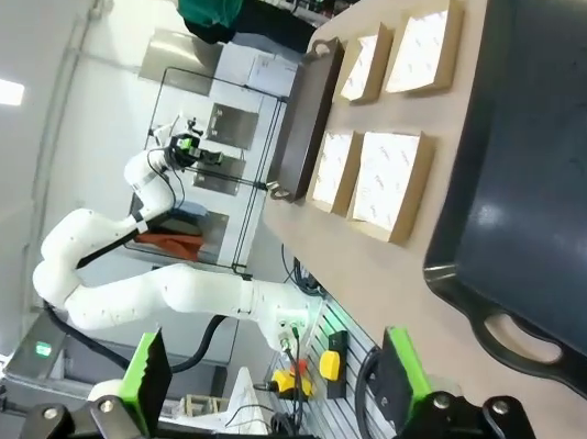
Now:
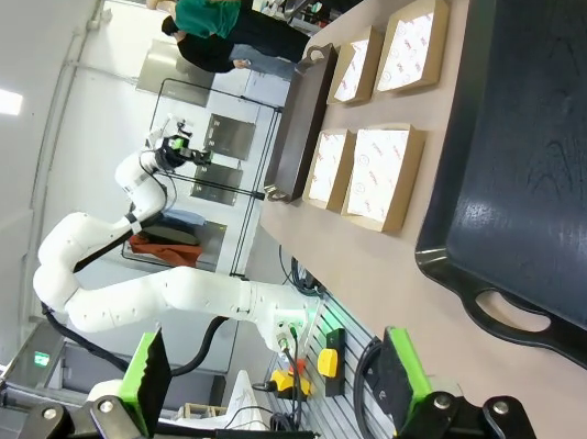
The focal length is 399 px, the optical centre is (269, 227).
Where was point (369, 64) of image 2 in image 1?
[378, 62]
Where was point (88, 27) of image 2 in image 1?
[90, 16]
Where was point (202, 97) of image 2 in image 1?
[205, 86]
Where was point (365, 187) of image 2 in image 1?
[371, 192]
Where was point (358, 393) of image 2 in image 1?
[360, 397]
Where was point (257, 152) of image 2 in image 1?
[260, 141]
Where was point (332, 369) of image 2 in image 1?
[334, 372]
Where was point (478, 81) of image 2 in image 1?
[494, 89]
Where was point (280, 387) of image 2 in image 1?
[282, 388]
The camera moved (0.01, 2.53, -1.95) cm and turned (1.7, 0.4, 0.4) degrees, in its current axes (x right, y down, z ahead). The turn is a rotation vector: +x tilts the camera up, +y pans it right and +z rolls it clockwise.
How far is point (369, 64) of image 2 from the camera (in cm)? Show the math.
Same point in image 1: (378, 62)
Lens distortion: too large to triangulate
Estimated depth ≈ 63.8 cm
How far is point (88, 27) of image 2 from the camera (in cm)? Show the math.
Same point in image 1: (90, 16)
Lens distortion: too large to triangulate
Estimated depth ≈ 374.8 cm
